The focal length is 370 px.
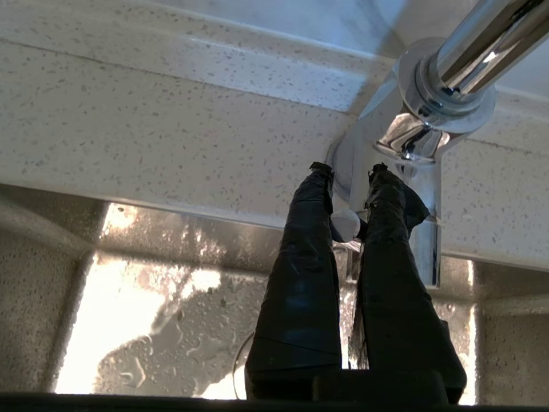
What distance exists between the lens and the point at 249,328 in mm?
435

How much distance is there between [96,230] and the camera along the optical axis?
32.7 centimetres

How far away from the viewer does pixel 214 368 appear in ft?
1.378

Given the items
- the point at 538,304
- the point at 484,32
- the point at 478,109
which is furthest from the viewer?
the point at 538,304

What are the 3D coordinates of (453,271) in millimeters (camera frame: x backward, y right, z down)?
(-307, 153, 56)

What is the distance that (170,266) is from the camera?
1.433 feet

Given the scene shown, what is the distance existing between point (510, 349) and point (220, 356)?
33.4cm

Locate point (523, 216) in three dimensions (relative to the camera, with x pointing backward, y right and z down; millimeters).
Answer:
(-267, 188, 8)

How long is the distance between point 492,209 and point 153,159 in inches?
9.57

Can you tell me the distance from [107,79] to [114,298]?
0.260 metres

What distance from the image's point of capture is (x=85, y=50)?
0.249 m

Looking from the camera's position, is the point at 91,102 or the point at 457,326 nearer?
the point at 91,102

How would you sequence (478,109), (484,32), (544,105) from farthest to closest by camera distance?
1. (544,105)
2. (478,109)
3. (484,32)

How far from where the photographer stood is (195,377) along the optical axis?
16.39 inches

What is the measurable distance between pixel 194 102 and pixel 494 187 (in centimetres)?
22.8

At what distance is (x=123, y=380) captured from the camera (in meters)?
0.410

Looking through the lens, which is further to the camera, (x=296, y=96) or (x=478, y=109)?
(x=296, y=96)

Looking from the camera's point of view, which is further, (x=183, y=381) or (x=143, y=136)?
(x=183, y=381)

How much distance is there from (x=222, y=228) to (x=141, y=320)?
0.223 m

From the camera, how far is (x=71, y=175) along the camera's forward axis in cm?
24.1

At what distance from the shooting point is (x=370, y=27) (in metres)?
0.202

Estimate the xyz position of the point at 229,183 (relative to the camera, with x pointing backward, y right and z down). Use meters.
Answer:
(-0.250, -0.029, -0.014)

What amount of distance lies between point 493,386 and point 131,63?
501 millimetres
